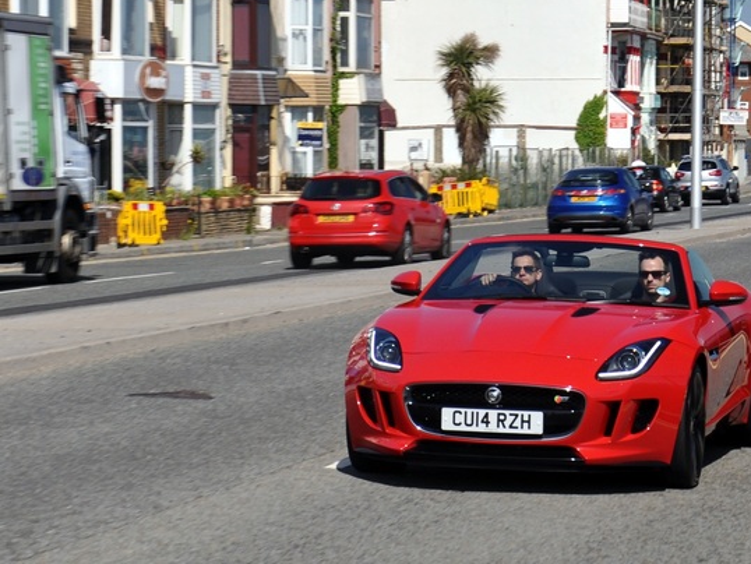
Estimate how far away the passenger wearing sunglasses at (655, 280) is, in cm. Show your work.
Opposite edges: (655, 252), (655, 303)
Real size: about 27.2 cm
Size in the image = 303 - 252 = 51 px
Focal length: about 1820 px
Distance from the camera = focal length * real size / size in the image = 1820 * 27.2 / 51 = 970.7 cm
